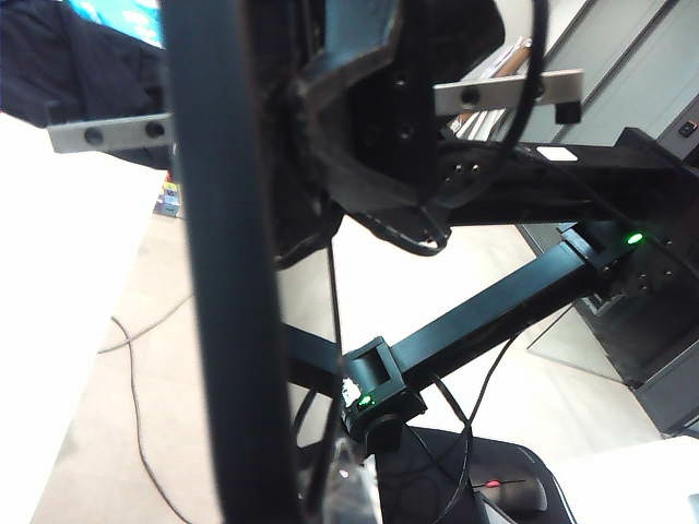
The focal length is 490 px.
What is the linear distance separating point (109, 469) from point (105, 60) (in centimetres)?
92.4

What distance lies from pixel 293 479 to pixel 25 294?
511 millimetres

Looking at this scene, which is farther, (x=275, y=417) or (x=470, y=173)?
(x=470, y=173)

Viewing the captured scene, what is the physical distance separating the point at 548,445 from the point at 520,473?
170.7 centimetres

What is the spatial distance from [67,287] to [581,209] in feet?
1.621

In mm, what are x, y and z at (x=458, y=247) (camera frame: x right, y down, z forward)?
(699, -114, 3488)

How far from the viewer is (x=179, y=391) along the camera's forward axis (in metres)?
1.426

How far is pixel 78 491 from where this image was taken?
3.598 ft

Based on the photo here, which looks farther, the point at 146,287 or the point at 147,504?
the point at 146,287

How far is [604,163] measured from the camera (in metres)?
0.368

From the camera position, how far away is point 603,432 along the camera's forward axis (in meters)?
2.504

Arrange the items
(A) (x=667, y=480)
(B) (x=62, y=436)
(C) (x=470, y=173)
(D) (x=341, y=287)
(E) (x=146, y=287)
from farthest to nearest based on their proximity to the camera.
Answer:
1. (D) (x=341, y=287)
2. (E) (x=146, y=287)
3. (A) (x=667, y=480)
4. (B) (x=62, y=436)
5. (C) (x=470, y=173)

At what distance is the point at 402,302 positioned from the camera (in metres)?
2.470

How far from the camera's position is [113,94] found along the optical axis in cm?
71.1

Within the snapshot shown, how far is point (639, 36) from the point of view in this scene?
3734 millimetres

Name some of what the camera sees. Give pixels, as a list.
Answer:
- thin black charging cable (331, 286)

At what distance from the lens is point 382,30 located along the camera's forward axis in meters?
0.139

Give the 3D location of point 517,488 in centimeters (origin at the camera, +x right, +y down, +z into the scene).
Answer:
(19.7, 28.0, 62.0)
